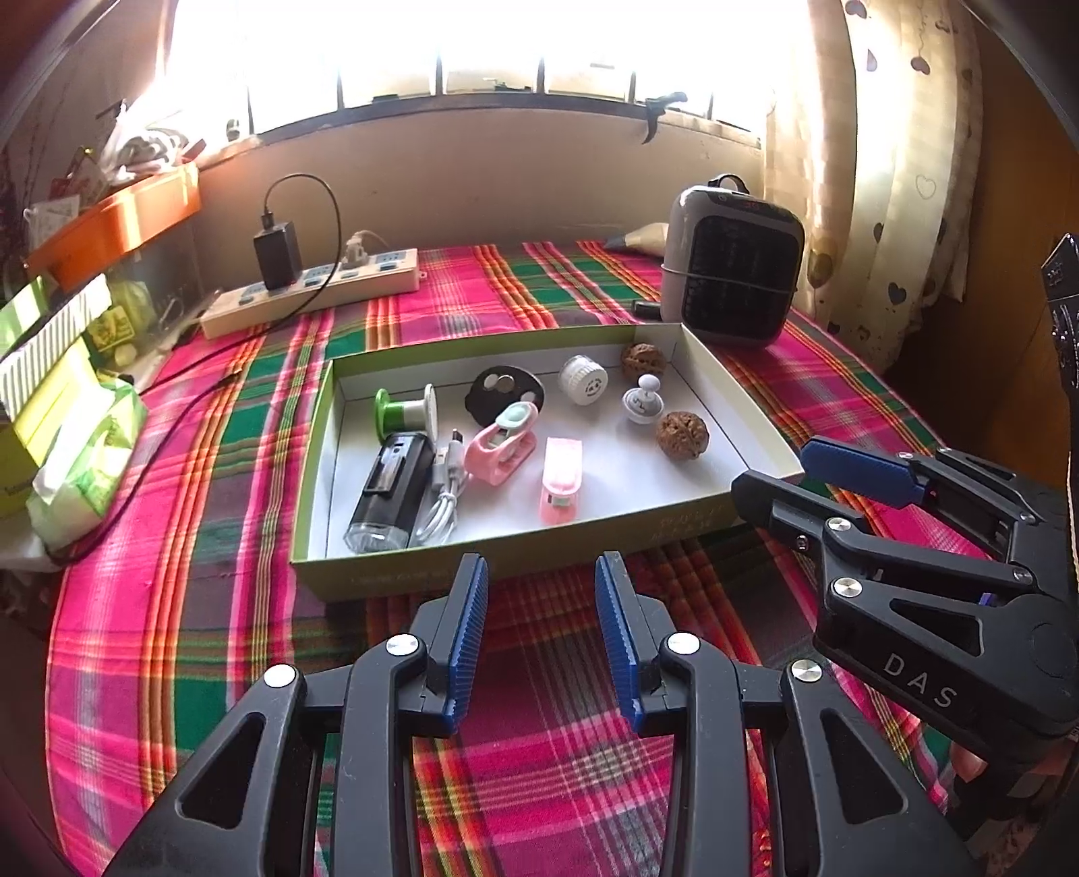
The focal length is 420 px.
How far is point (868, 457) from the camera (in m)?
0.123
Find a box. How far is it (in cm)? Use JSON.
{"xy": [665, 513], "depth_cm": 16.6}
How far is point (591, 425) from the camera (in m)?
0.245
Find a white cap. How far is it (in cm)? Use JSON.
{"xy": [582, 378], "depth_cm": 23.9}
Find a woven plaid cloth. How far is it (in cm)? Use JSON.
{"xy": [211, 561], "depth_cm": 16.7}
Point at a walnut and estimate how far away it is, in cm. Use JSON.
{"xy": [680, 434], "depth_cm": 21.6}
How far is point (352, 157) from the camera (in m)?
0.412
